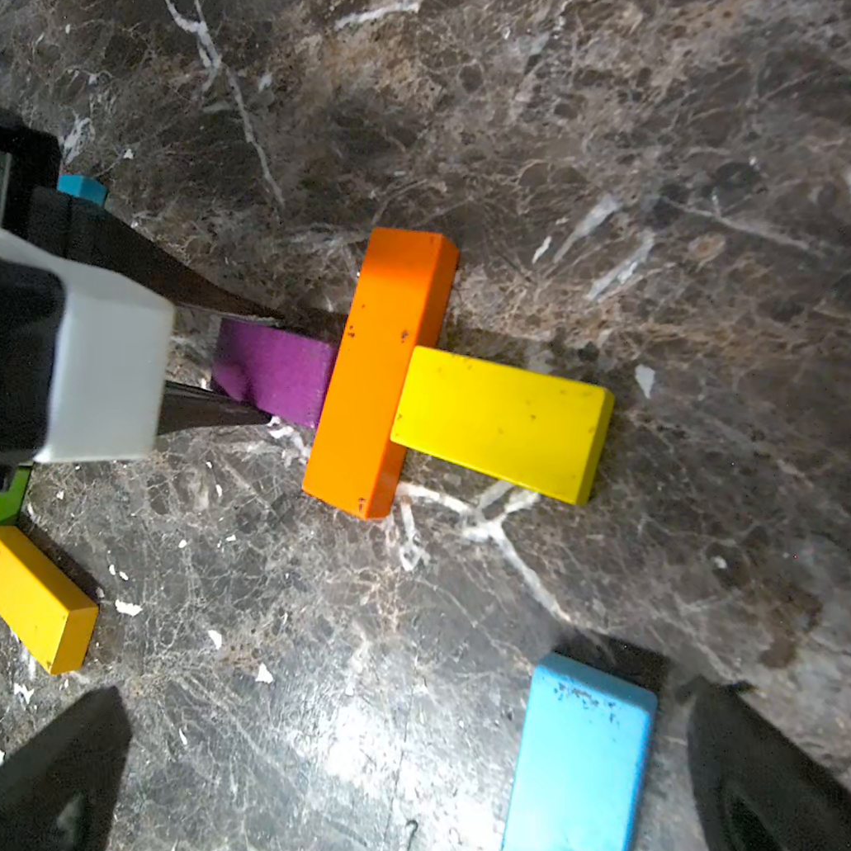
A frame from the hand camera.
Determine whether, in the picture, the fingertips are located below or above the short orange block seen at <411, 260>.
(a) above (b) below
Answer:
b
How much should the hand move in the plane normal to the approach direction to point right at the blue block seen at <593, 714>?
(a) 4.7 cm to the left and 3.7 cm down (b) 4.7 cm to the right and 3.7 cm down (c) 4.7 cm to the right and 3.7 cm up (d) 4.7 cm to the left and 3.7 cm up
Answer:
b
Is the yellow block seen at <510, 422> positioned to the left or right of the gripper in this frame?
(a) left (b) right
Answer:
b
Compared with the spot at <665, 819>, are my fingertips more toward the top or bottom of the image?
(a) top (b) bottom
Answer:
a
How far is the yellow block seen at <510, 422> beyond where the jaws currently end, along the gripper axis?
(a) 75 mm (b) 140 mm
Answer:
a
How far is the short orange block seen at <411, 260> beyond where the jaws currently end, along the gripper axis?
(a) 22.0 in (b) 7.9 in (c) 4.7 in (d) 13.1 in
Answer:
c
